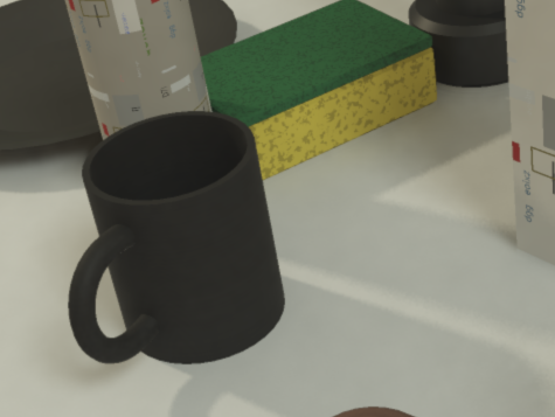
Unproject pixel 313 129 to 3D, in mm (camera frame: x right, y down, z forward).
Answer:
(17, -38, 579)

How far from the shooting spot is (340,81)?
1.887ft

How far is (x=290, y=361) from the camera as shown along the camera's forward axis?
464 millimetres

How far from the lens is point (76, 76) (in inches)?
27.51

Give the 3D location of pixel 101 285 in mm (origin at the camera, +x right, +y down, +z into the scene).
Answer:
(-78, 34, 526)

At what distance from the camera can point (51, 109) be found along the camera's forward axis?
66.8 centimetres

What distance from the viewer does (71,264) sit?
1.782ft

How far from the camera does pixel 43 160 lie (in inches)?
24.76

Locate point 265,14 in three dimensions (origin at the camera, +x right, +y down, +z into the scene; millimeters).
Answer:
(-7, -119, 739)

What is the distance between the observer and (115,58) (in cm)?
51.8

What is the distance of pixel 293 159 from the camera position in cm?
58.0

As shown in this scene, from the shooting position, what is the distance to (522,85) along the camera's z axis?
453 mm
